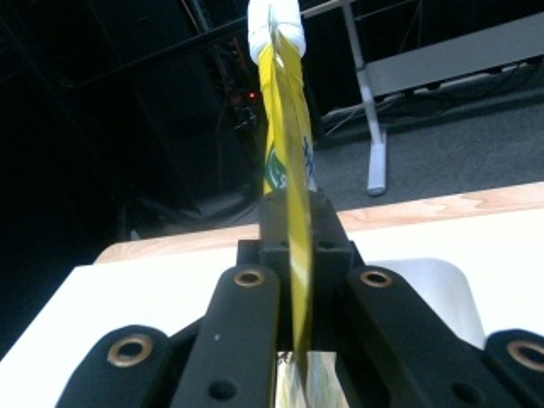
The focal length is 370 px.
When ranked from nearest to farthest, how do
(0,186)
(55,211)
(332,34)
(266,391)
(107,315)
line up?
(266,391) → (107,315) → (0,186) → (55,211) → (332,34)

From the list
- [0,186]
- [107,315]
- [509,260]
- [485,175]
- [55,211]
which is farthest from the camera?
[485,175]

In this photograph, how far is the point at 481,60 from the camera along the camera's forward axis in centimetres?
160.8

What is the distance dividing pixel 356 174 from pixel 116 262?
143.2 cm

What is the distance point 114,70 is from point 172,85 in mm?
307

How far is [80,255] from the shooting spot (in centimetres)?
128.3

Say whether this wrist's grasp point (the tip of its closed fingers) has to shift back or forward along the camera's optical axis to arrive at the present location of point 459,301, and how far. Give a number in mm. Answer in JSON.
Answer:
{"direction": "forward", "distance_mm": 119}

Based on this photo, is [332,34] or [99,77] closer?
[99,77]

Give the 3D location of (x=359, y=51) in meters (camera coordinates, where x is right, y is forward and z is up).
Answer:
(0.380, 1.629, 0.665)

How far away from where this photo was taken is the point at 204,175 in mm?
1734

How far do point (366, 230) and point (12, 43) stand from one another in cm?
122.3

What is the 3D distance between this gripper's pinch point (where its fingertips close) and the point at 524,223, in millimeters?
340

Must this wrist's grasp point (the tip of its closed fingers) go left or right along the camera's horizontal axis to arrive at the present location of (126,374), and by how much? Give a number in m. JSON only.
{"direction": "left", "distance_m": 0.024}

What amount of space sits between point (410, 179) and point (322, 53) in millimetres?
942

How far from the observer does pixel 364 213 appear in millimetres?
471

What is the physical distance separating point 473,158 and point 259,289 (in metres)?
1.741

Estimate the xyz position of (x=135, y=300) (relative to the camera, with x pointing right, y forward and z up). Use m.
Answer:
(-0.171, 0.452, -0.120)

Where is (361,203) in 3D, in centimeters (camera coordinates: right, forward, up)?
(38.2, 161.4, 0.3)

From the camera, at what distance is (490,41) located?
156.0cm

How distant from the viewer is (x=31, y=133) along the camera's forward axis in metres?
1.171

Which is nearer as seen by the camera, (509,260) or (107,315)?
(509,260)

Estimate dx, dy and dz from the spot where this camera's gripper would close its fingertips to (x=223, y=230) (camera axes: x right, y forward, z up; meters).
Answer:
(-0.074, 0.419, -0.032)

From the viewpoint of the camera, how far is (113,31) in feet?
4.229

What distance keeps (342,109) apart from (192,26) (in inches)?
43.99

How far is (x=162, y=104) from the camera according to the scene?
4.945 ft

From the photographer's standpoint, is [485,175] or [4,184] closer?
[4,184]

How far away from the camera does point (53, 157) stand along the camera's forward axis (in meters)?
1.236
